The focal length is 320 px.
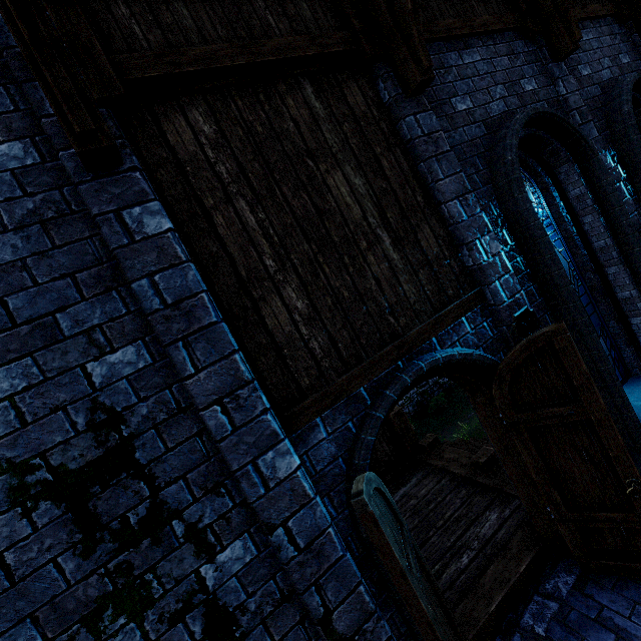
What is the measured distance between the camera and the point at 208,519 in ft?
7.01

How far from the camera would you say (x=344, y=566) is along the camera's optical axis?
2.35 m

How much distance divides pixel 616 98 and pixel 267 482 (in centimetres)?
713

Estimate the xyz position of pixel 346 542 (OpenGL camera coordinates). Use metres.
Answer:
(0.20, -1.76, -2.55)

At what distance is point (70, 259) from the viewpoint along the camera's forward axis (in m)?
2.08

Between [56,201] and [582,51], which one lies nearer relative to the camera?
[56,201]

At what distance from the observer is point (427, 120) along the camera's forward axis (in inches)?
134

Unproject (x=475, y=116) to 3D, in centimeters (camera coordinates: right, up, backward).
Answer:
(184, 242, -381)

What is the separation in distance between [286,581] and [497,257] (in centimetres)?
352

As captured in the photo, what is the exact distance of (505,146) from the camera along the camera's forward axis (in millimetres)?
3615

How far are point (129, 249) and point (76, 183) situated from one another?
1.76 ft

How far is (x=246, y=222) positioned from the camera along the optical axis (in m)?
2.63

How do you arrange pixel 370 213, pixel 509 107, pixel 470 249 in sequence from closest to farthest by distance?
pixel 370 213
pixel 470 249
pixel 509 107

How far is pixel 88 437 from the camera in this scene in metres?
1.97

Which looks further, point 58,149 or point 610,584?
point 610,584

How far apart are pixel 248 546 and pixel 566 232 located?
556 centimetres

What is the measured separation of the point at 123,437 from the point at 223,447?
622 millimetres

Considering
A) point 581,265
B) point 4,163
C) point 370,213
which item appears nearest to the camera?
point 4,163

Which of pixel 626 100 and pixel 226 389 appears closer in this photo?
pixel 226 389

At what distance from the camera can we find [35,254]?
2.02 meters

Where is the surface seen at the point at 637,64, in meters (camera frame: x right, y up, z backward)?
(5.60, 4.52, -5.66)

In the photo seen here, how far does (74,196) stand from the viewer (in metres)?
2.15

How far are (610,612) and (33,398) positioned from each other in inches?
200
